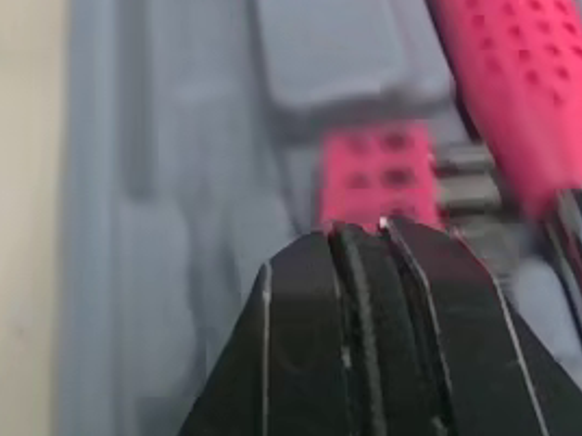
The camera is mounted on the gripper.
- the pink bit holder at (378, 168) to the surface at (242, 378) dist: 6.1 centimetres
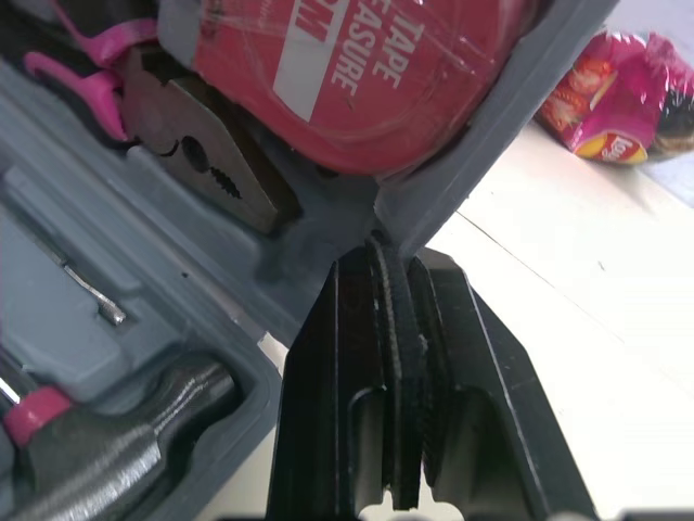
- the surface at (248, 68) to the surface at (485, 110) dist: 4.4 centimetres
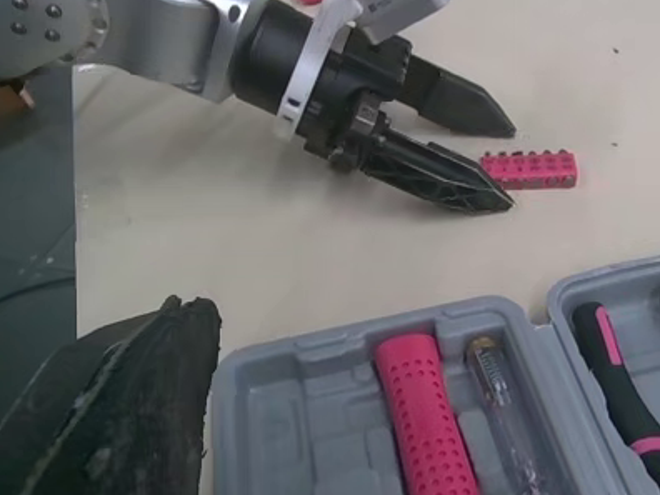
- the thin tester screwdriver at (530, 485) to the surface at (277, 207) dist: 18.5 centimetres
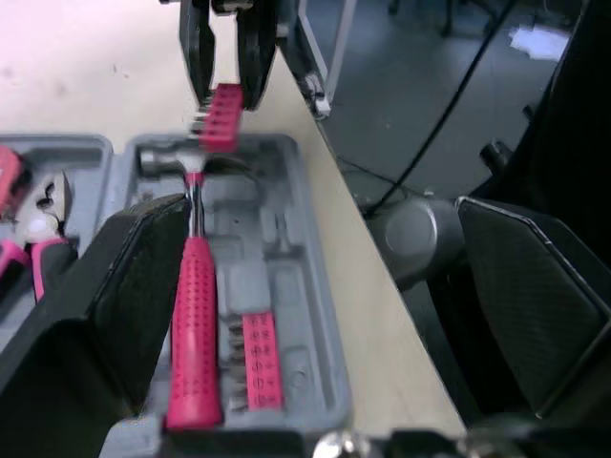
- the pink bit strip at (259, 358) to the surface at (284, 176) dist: 13.6 centimetres
